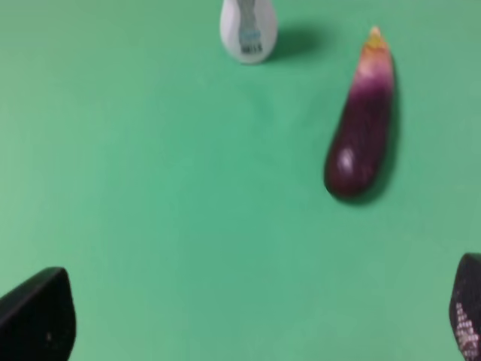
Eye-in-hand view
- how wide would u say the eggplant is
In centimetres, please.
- Around 3.6 cm, I'd say.
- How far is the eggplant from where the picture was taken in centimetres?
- 34.0 cm or so.
